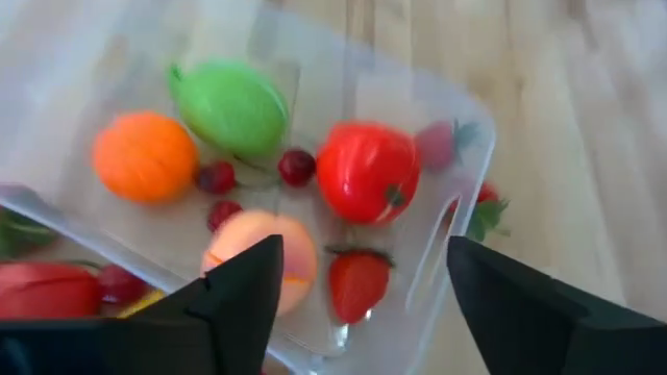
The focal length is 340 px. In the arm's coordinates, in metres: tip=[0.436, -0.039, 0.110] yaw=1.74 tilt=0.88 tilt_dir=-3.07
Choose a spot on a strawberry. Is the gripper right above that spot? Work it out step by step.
Strawberry: pixel (354, 283)
Going straight down, the gripper lands at: (340, 297)
Gap right in the image ≈ 0.007 m
Gap up in the image ≈ 0.007 m
Image right, in the arm's axes = (cos(yaw), sin(yaw)) = (cos(1.74), sin(1.74)) = (-0.168, 0.986)
Image up, in the arm's axes = (-sin(yaw), cos(yaw)) = (-0.986, -0.168)
Move = gap right × image right + gap up × image up = 0.007 × (-0.168, 0.986) + 0.007 × (-0.986, -0.168) = (-0.008, 0.006) m
Goal = tip + move = (0.436, -0.039) + (-0.008, 0.006) = (0.428, -0.033) m
Length of the move = √((-0.008)² + 0.006²) = 0.010 m
Lined up (within 0.02 m)? 0.010 < 0.02, so yes
